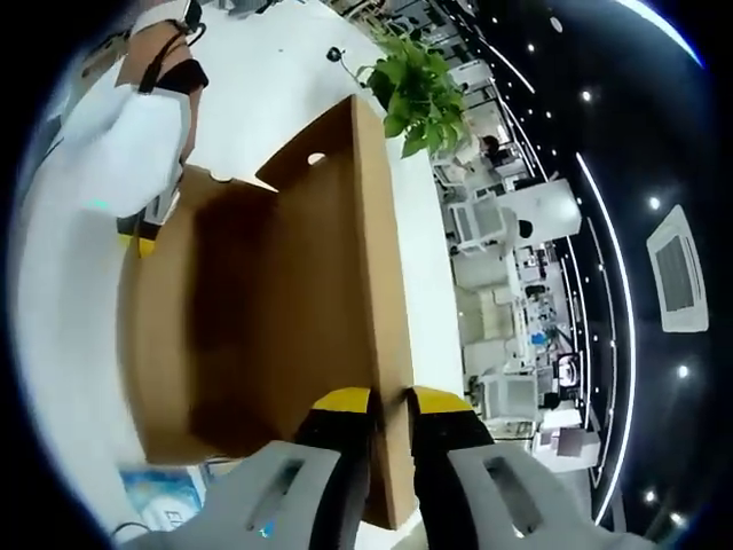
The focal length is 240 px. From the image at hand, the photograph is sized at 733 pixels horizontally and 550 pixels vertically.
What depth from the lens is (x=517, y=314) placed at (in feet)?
8.307

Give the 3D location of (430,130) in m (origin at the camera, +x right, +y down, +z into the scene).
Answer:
(0.108, -0.338, 0.465)

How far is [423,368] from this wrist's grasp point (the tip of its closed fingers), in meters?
0.514

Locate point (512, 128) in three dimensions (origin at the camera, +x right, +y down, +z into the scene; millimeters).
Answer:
(2995, -3468, 4182)

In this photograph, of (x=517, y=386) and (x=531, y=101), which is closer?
(x=517, y=386)

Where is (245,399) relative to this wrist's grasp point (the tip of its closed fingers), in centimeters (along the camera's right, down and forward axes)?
(-17.7, 9.0, 10.4)

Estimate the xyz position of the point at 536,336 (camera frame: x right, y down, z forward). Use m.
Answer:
(3.097, 1.145, 4.062)

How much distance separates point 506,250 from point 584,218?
3.048 metres

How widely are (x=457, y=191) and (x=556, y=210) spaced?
3.206m

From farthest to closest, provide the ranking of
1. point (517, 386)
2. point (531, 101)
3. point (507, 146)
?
point (507, 146) > point (531, 101) > point (517, 386)

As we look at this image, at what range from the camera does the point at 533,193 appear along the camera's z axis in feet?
13.666

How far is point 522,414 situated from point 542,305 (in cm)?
359.7

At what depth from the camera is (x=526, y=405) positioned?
1.526 metres

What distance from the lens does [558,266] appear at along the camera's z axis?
4139 millimetres

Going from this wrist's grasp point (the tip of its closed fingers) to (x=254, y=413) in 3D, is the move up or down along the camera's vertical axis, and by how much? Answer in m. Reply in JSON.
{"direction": "down", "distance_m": 0.102}

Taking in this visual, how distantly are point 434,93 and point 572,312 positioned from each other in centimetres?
535.3

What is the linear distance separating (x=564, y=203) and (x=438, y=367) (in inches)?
201.97

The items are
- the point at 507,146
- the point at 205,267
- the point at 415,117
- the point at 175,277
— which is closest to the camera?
the point at 175,277

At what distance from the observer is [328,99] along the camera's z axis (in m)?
0.520

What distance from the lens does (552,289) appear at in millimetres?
4216

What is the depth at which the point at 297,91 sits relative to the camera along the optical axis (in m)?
0.429

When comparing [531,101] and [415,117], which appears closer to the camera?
[415,117]

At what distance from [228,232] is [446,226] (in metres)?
2.532

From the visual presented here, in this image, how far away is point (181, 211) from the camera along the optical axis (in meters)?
0.210

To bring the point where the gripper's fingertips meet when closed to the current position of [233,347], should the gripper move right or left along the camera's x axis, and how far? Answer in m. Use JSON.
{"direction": "left", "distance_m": 0.192}

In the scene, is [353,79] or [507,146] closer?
[353,79]

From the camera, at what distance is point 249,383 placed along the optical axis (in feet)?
0.774
